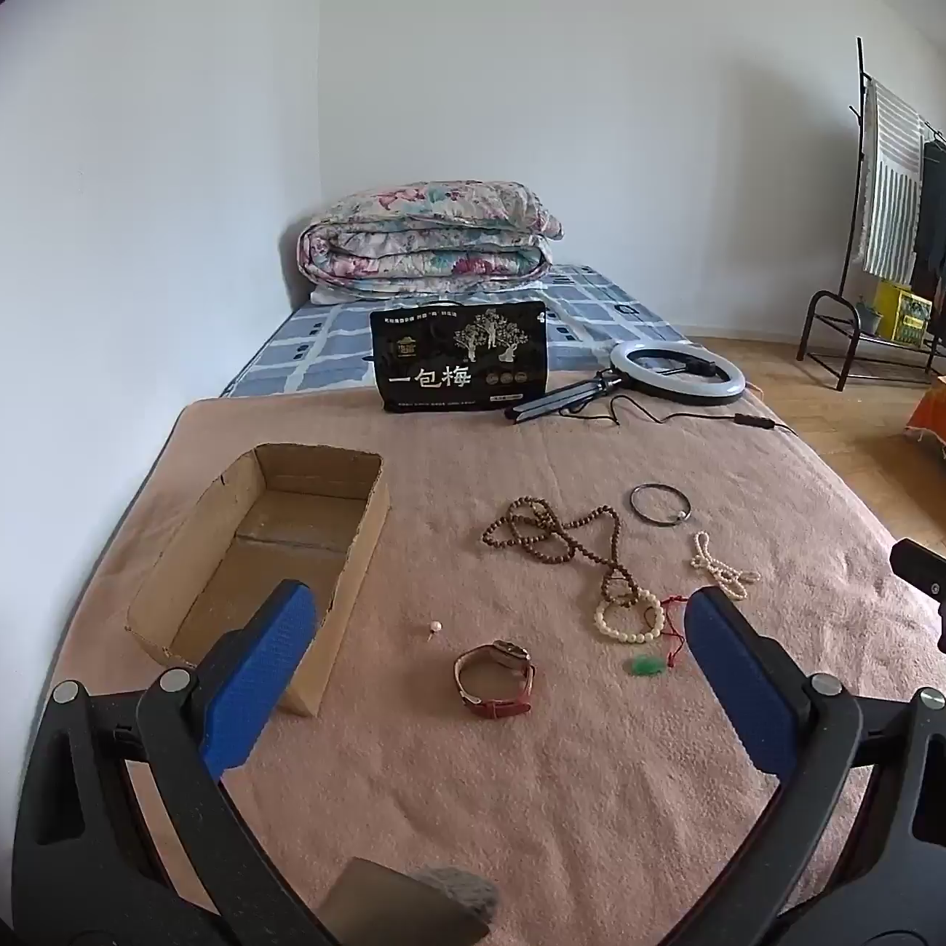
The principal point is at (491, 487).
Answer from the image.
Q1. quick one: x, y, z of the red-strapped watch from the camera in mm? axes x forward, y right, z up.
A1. (310, 9, -145)

